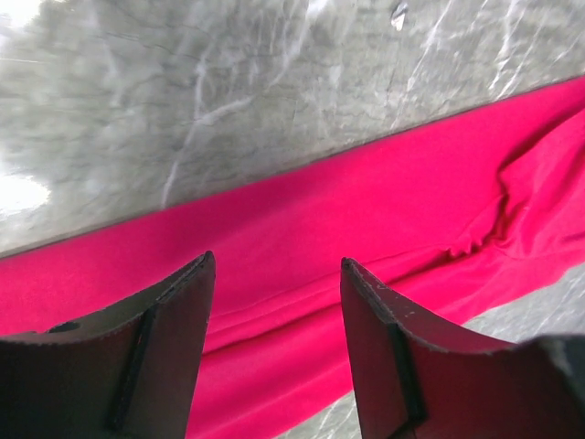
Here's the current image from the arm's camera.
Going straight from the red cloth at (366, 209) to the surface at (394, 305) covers 5.7 inches.
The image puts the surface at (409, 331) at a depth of 2.9 inches.
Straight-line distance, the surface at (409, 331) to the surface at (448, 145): 7.9 inches.
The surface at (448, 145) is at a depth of 9.5 inches.
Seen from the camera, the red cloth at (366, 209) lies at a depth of 9.1 inches.
